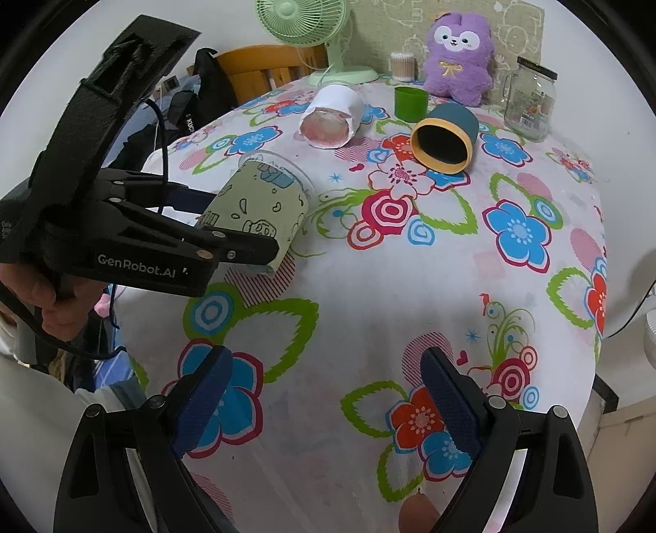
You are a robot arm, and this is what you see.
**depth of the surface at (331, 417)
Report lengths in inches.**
approx. 5.3 in

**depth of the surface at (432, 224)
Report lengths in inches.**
approx. 7.7 in

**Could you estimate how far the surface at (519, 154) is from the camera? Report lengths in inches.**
approx. 9.6 in

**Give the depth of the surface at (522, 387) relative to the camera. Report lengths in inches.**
approx. 4.7 in

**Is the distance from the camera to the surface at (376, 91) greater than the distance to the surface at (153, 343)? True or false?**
true

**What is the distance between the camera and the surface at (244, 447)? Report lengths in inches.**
approx. 5.0 in

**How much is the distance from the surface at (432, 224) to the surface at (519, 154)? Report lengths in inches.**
approx. 9.0 in

